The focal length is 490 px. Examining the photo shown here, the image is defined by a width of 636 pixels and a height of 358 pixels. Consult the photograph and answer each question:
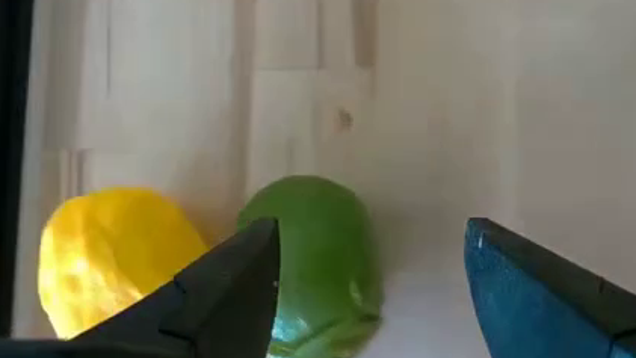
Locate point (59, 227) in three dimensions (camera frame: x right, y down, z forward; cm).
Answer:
(-7.2, 1.3, 14.0)

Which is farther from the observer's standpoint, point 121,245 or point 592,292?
point 121,245

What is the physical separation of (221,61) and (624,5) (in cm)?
12.8

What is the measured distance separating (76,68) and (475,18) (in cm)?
14.8

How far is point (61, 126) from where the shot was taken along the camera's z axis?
0.19 meters

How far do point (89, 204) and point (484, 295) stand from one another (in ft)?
0.35

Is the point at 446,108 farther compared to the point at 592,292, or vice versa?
the point at 446,108

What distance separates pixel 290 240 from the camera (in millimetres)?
126

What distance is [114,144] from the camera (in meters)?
0.18

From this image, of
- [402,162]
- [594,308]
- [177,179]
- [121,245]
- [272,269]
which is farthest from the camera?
[177,179]

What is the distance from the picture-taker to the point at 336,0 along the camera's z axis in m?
0.16

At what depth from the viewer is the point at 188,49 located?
17.5 cm

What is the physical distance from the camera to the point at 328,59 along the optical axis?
0.16m

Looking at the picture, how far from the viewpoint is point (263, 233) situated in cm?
9.7

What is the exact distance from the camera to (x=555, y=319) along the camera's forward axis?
71mm

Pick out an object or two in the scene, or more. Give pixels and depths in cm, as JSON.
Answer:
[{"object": "yellow lemon", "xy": [117, 260], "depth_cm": 13.1}, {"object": "green fruit", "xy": [313, 272], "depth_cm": 12.3}]

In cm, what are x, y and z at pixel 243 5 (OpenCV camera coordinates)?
(-2.6, -6.1, 16.9)

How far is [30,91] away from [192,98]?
2.81 inches
